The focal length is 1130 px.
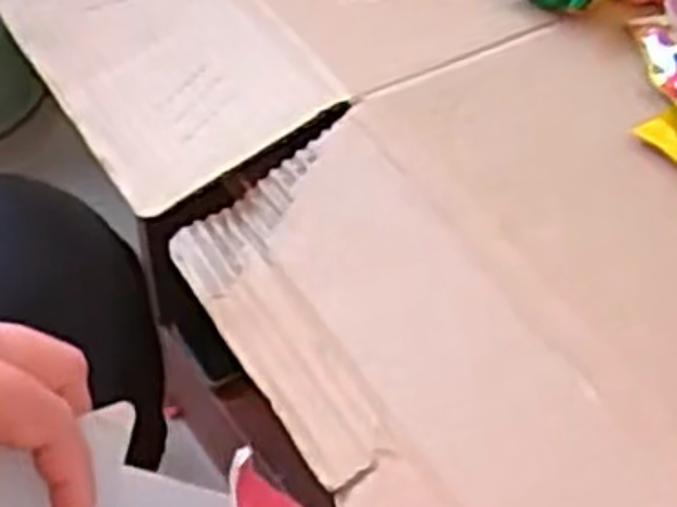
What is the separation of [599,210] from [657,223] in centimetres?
2.6

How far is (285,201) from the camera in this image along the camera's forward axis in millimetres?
540

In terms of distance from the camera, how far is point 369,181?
0.532 metres

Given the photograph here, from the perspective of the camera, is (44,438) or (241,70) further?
(241,70)

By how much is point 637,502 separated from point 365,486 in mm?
104

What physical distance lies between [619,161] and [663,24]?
0.097 m

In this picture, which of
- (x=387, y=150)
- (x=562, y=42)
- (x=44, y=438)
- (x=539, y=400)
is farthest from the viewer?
(x=562, y=42)

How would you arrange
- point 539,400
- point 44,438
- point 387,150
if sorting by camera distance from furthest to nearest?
point 387,150 > point 539,400 > point 44,438

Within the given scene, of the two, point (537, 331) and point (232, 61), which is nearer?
point (537, 331)

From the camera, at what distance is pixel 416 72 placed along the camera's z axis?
569 millimetres

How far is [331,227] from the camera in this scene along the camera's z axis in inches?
20.70

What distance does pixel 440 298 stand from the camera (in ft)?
1.610

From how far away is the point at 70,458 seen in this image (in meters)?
0.365

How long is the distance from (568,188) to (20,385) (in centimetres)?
27.4

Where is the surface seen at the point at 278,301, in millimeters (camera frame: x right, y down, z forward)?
(-27, 22, 510)

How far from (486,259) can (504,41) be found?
0.482 ft

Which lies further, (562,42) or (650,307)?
(562,42)

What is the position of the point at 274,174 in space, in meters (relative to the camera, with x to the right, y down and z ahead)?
(-0.031, -0.038, 0.547)

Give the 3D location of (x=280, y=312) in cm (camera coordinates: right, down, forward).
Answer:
(-2.6, 2.7, 50.6)

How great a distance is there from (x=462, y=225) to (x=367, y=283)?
5.0 centimetres

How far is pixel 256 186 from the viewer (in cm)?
54.5

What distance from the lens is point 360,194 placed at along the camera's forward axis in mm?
530

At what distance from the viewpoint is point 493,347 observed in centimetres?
47.3
